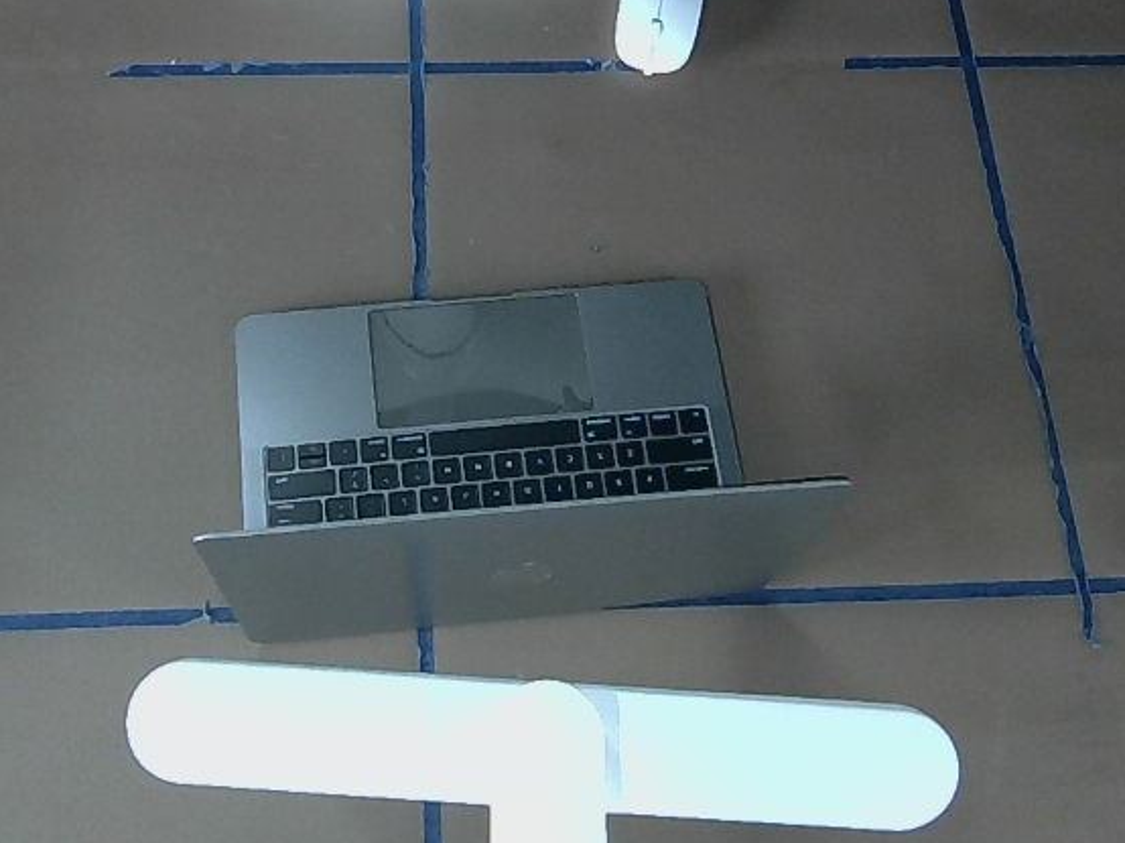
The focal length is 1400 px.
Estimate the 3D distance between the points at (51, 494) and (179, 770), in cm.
43.5
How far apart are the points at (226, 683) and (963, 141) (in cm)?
73.1
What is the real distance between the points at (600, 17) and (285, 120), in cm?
24.1
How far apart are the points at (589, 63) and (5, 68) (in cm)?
41.1
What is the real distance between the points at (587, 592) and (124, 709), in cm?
41.6
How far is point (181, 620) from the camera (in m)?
0.825
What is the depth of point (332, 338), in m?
0.893
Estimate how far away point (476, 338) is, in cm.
90.1
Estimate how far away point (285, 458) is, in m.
0.858
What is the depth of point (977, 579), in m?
0.855
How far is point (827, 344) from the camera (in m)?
0.922
